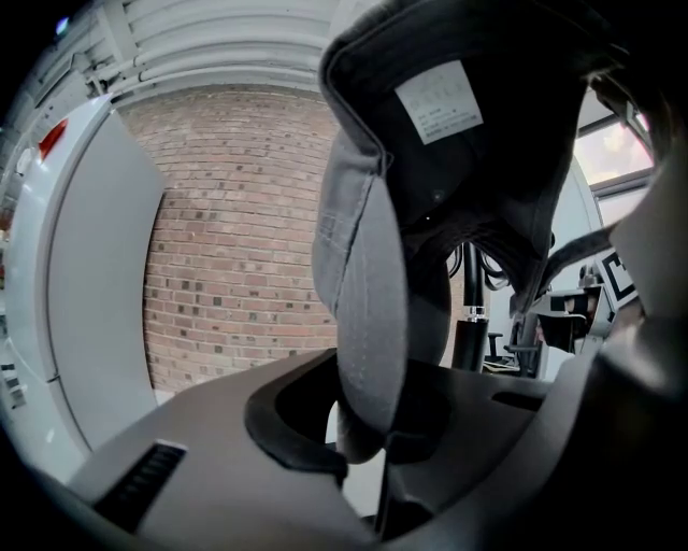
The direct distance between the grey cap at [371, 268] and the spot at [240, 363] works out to 875 millimeters.
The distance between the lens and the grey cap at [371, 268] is 74 millimeters.
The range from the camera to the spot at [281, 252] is 747 millimeters.
